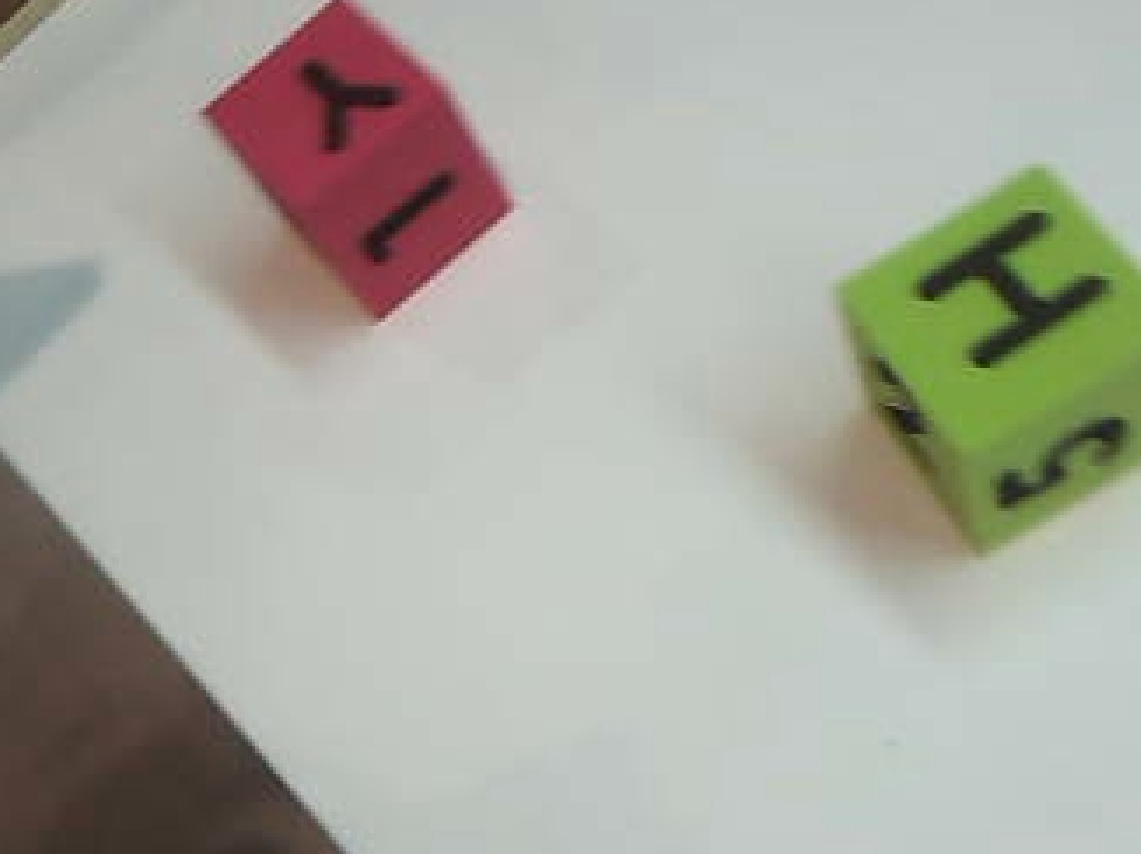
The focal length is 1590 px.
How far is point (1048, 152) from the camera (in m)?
0.40
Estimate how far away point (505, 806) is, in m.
0.37
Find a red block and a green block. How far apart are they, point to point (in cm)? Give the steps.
Red block: pixel (344, 124), depth ≈ 40.2 cm
Green block: pixel (1020, 348), depth ≈ 32.1 cm
Offset in the image plane ≈ 16.2 cm
Depth offset = 40.2 - 32.1 = 8.1 cm
Distance = √(offset in the image plane² + depth offset²) = √(16.2² + 8.1²) = 18.1 cm
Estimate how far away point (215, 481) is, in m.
0.43
